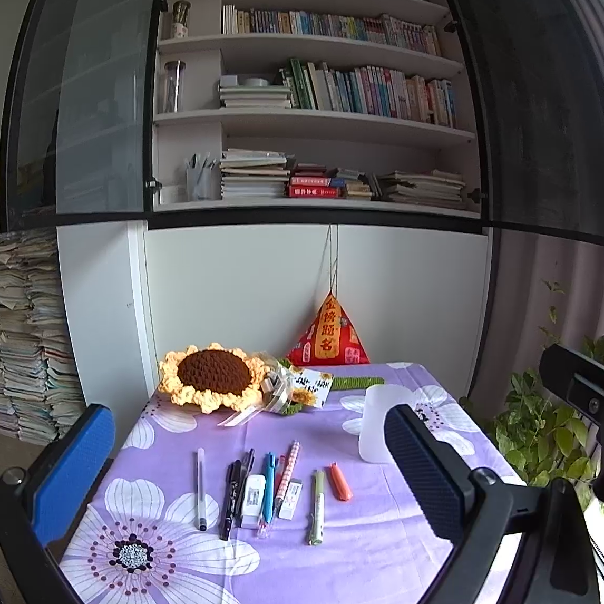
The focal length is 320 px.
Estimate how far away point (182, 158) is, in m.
0.847
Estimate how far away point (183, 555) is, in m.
0.266
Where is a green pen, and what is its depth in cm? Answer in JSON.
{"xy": [314, 540], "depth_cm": 27.9}
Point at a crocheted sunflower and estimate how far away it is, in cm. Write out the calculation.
Pixel: (212, 378)
Endpoints: (159, 366), (259, 389)
Apparent span = sqrt((259 - 159)^2 + (389 - 366)^2) = 103 px
Real span ≈ 18.9 cm
Distance from the camera = focal length * real span / apparent span = 320 * 18.9 / 103 = 58.7 cm
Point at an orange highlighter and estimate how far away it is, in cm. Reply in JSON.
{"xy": [341, 487], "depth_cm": 35.3}
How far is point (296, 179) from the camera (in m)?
0.800
